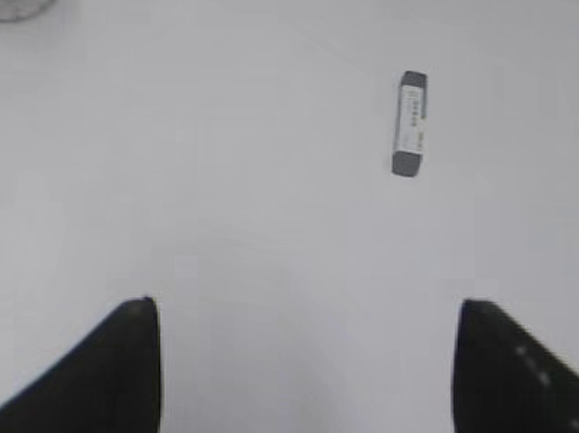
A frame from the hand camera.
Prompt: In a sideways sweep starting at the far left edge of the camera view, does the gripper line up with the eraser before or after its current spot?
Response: after

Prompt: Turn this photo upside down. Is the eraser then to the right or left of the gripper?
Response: left

